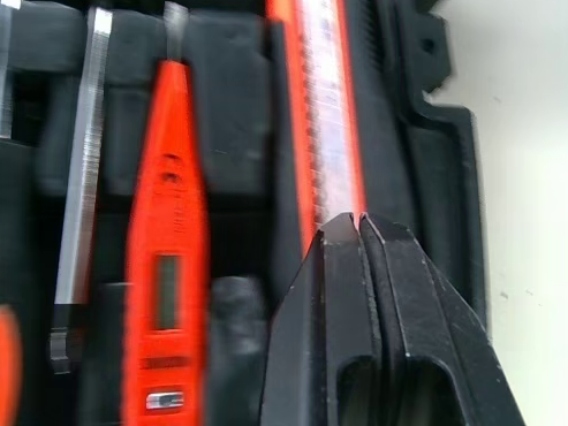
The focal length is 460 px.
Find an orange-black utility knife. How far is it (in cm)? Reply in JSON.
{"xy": [323, 77], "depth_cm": 11.7}
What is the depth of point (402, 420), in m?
0.063
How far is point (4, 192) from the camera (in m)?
0.103
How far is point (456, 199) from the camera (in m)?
0.115
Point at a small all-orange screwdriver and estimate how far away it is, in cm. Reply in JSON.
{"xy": [161, 273], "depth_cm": 10.0}
